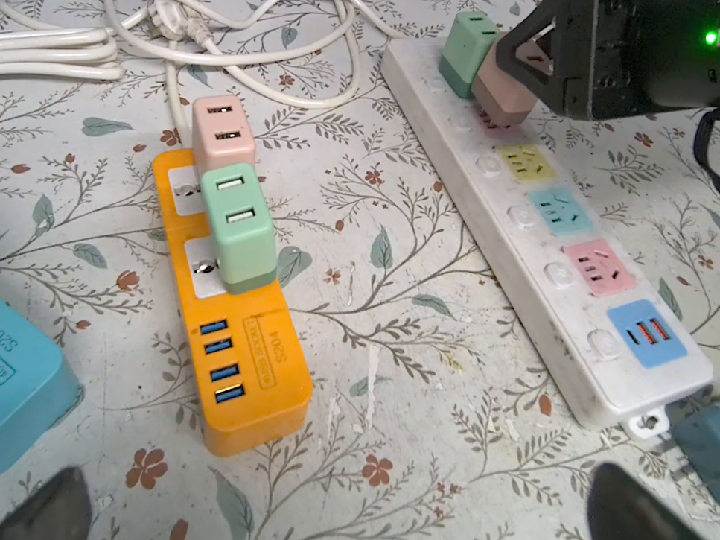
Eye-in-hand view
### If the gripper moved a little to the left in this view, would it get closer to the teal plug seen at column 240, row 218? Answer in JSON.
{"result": "yes"}

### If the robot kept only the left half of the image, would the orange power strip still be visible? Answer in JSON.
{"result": "yes"}

